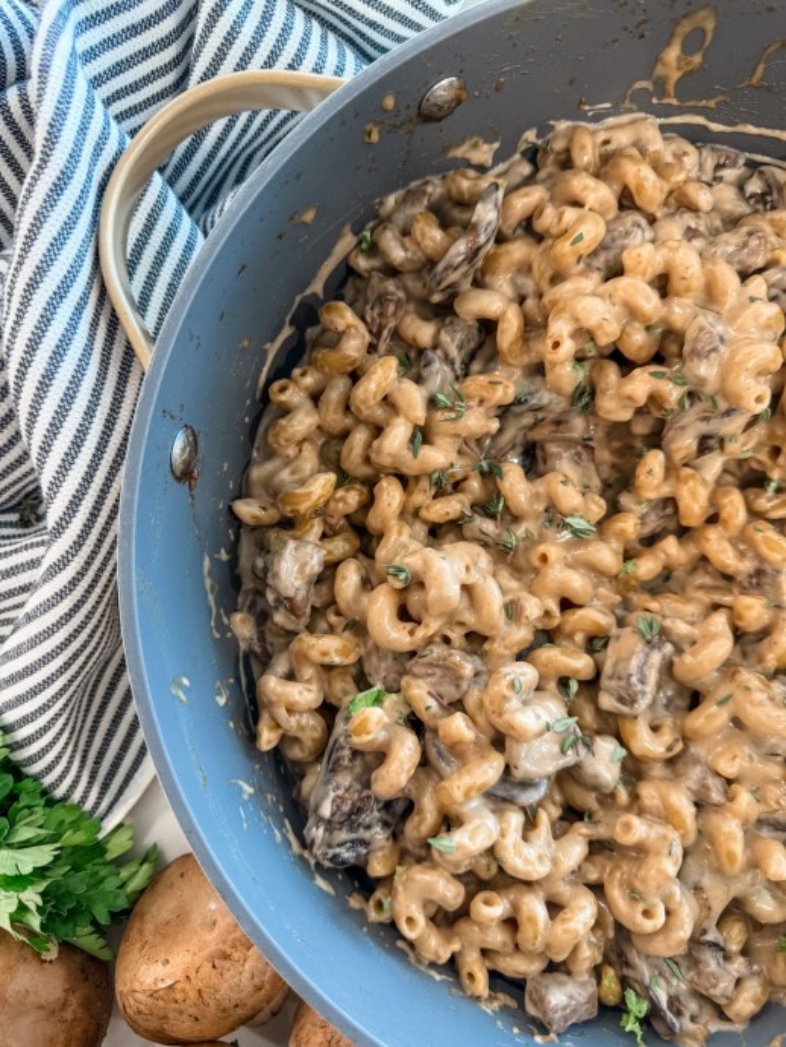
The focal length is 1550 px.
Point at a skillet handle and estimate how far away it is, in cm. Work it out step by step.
Pixel: (163, 146)
Edge pixels: (105, 282), (257, 70)
Apparent size = √((257 − 105)² + (282 − 70)²) = 261 px
Physical size ≈ 6.6 cm
Depth = focal length × physical size / apparent size = 1550 × 6.6 / 261 = 39.2 cm
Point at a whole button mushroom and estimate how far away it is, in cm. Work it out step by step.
Pixel: (191, 964)
Edge pixels: (154, 880), (223, 1035)
Apparent size = √((223 − 154)² + (1035 − 880)²) = 170 px
Physical size ≈ 5.1 cm
Depth = focal length × physical size / apparent size = 1550 × 5.1 / 170 = 46.5 cm
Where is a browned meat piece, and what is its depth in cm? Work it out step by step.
Pixel: (348, 804)
Edge pixels: (343, 713), (348, 864)
Apparent size = √((348 − 343)² + (864 − 713)²) = 151 px
Physical size ≈ 3.8 cm
Depth = focal length × physical size / apparent size = 1550 × 3.8 / 151 = 39.0 cm
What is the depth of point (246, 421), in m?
0.417
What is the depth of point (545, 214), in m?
0.409
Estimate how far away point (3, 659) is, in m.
0.451
